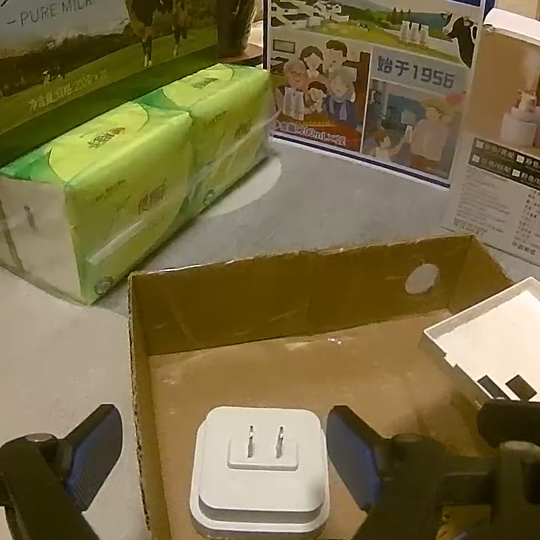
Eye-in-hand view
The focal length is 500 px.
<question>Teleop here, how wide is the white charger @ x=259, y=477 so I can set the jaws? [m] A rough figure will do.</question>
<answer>It's about 0.06 metres across.</answer>
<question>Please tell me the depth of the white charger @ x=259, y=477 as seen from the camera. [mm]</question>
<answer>204 millimetres, roughly.</answer>
